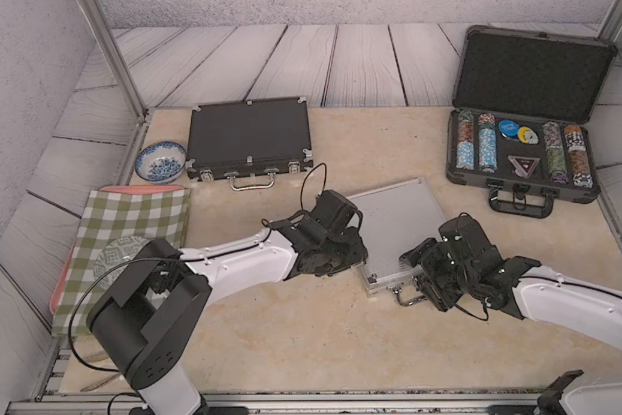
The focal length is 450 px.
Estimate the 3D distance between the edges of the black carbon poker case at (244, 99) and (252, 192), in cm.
24.9
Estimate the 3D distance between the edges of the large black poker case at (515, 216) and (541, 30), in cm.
42.6
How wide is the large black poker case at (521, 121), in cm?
34.2
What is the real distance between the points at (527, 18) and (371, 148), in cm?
48.1
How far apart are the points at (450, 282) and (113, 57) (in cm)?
92.4
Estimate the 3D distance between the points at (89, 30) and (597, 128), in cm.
123.7
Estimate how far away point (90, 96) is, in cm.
103.2
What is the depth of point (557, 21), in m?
1.072
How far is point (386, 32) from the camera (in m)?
1.099
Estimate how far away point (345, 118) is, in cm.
122.4
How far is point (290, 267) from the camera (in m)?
0.630
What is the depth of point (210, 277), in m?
0.495
